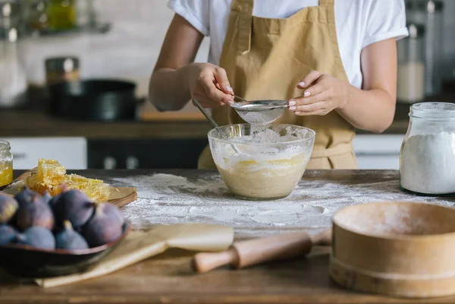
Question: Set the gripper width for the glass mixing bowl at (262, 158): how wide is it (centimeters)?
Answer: 18.3 cm.

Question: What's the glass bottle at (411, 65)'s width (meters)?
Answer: 0.084 m.

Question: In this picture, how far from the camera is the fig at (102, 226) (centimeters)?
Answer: 163.1 cm.

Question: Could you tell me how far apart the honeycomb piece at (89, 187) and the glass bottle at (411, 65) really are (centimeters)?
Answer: 176.4 cm.

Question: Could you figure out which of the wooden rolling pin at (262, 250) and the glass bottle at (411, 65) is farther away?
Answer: The glass bottle.

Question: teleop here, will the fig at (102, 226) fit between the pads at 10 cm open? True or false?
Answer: True.

